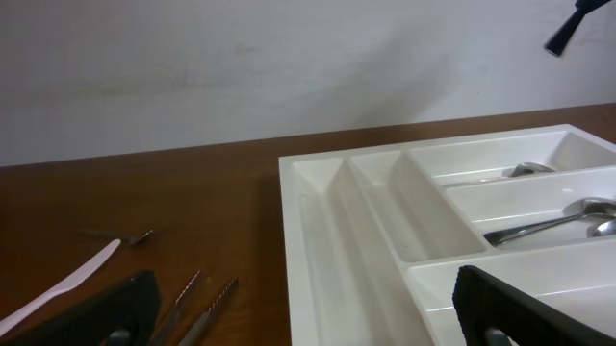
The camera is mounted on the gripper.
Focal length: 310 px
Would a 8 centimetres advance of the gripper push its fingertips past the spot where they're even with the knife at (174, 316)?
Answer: No
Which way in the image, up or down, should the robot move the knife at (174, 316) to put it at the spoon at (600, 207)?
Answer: Up
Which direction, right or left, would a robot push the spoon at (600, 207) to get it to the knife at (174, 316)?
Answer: Left
